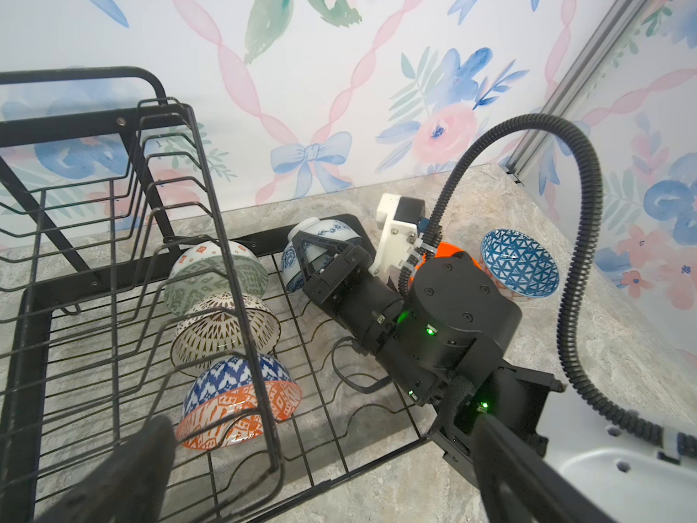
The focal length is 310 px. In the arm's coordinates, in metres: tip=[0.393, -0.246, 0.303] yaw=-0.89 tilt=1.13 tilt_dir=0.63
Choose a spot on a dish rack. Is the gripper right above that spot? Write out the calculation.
Dish rack: at (12, 415)
Going straight down, the gripper lands at: (289, 491)
Error right in the image ≈ -0.252 m
Error up in the image ≈ 0.048 m
Image right, in the arm's axes = (cos(yaw), sin(yaw)) = (cos(-0.89), sin(-0.89)) = (0.629, -0.777)
Image up, in the arm's axes = (-sin(yaw), cos(yaw)) = (0.777, 0.629)
Move = error right * image right + error up * image up = -0.252 * (0.629, -0.777) + 0.048 * (0.777, 0.629) = (-0.121, 0.226) m
New position = tip + move = (0.393, -0.246) + (-0.121, 0.226) = (0.272, -0.020) m
Length of the move = sqrt((-0.121)^2 + 0.226^2) = 0.256 m
Lined up (within 0.02 m)? 0.256 >= 0.02, so no
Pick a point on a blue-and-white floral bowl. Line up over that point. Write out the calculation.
Blue-and-white floral bowl: at (329, 228)
Going straight down, the gripper lands at: (289, 491)
Error right in the image ≈ 0.028 m
Error up in the image ≈ 0.232 m
Image right, in the arm's axes = (cos(yaw), sin(yaw)) = (cos(-0.89), sin(-0.89)) = (0.629, -0.777)
Image up, in the arm's axes = (-sin(yaw), cos(yaw)) = (0.777, 0.629)
Move = error right * image right + error up * image up = 0.028 * (0.629, -0.777) + 0.232 * (0.777, 0.629) = (0.198, 0.124) m
New position = tip + move = (0.393, -0.246) + (0.198, 0.124) = (0.591, -0.122) m
Length of the move = sqrt(0.198^2 + 0.124^2) = 0.234 m
Lined up already (within 0.02 m)? 0.234 >= 0.02, so no
